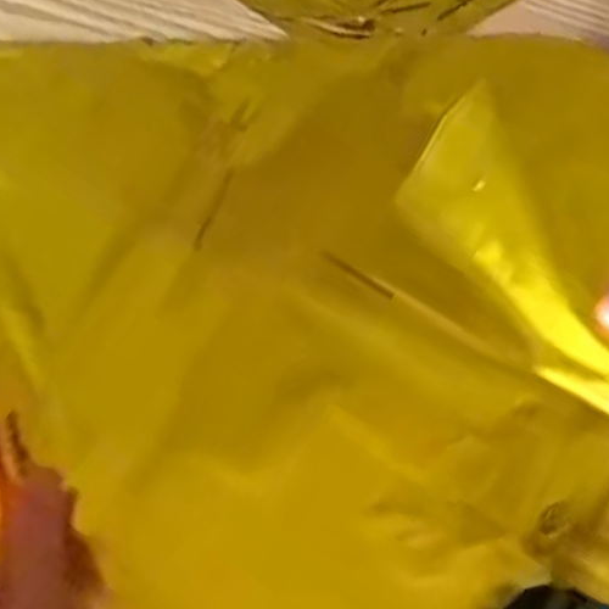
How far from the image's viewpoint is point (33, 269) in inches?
14.76

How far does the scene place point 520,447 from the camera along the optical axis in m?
0.33

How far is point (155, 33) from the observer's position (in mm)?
418

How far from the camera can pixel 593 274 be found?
0.34 meters

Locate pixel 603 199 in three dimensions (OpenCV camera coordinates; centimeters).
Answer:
(10.6, -3.8, 34.0)

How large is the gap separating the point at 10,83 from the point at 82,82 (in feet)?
0.10

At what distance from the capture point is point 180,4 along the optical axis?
42.2 cm

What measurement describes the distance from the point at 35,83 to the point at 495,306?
216 mm

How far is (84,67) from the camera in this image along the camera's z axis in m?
0.41

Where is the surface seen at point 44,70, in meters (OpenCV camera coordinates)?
(-0.113, -0.102, 0.411)

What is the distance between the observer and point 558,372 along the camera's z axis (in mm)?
332

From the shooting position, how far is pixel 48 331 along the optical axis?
0.36 meters

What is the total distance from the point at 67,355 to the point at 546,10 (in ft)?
0.82

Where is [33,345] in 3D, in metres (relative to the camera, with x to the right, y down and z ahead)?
(-0.100, 0.014, 0.362)

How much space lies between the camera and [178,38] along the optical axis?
0.42m

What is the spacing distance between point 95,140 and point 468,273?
0.531 feet

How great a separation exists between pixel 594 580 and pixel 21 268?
231mm

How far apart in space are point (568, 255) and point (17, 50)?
0.824 ft
